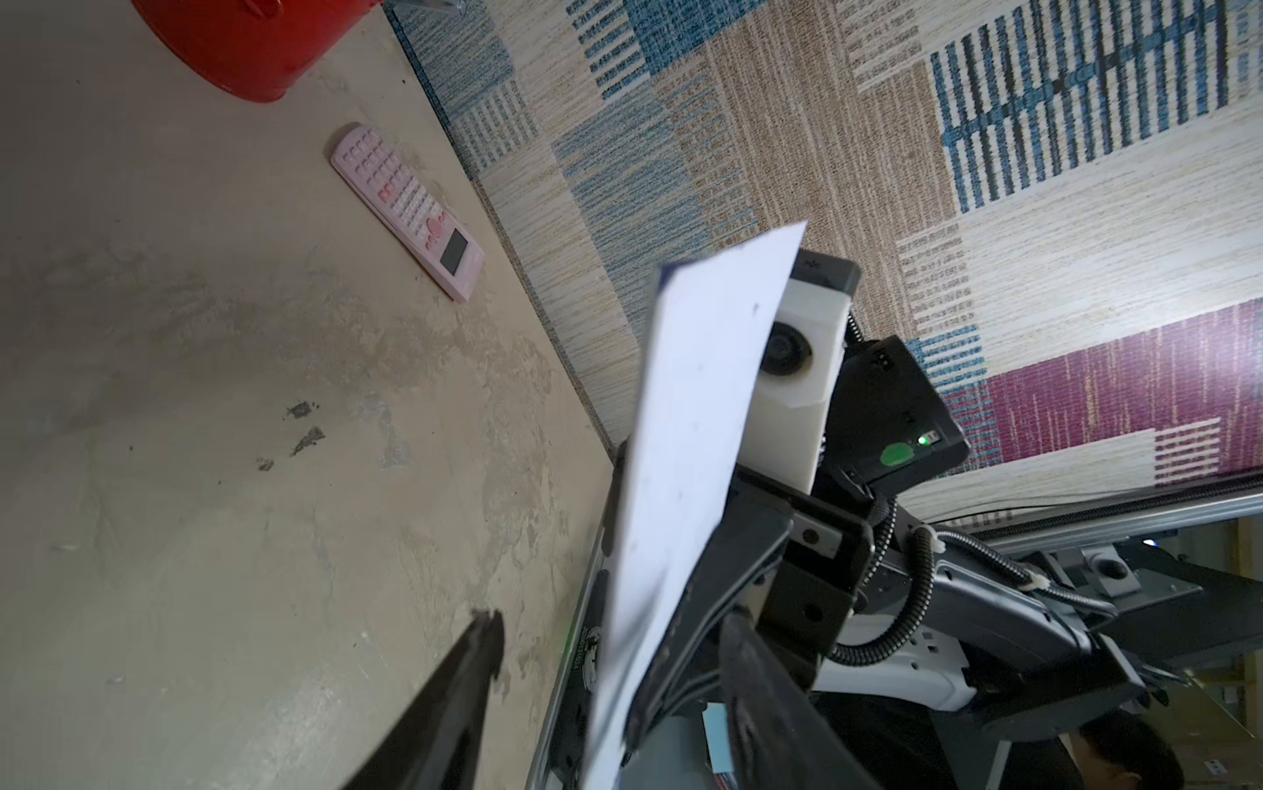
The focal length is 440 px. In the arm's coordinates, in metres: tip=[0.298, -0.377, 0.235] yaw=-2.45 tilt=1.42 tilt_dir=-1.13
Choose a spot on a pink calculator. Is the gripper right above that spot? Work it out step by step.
Pink calculator: at (379, 176)
Where the gripper would land: (611, 632)
Error right in the image ≈ -0.068 m
Error up in the image ≈ 0.349 m
Image right, in the arm's axes = (cos(yaw), sin(yaw)) = (cos(-2.45), sin(-2.45)) = (-0.770, -0.638)
Image up, in the arm's axes = (-sin(yaw), cos(yaw)) = (0.638, -0.770)
Move = error right × image right + error up × image up = -0.068 × (-0.770, -0.638) + 0.349 × (0.638, -0.770) = (0.275, -0.225) m
Target = tip + move = (0.298, -0.377) + (0.275, -0.225) = (0.573, -0.602) m
Distance to move = √(0.275² + (-0.225)²) = 0.355 m
Lined up (within 0.02 m)? 0.355 ≥ 0.02, so no
